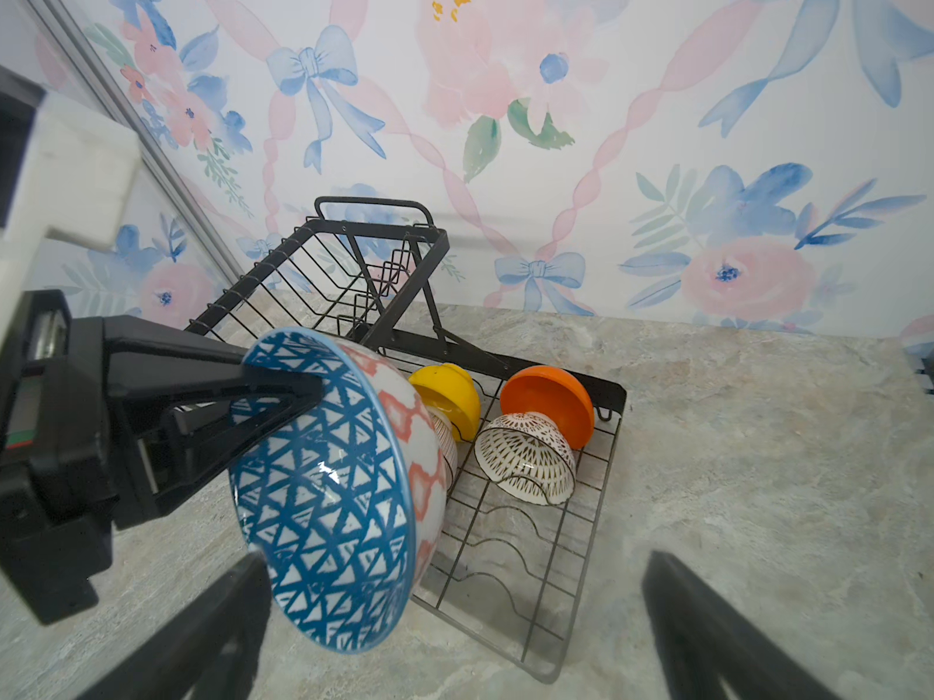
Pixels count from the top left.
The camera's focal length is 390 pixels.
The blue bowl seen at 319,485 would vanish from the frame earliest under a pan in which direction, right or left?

right

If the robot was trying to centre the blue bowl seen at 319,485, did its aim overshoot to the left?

no

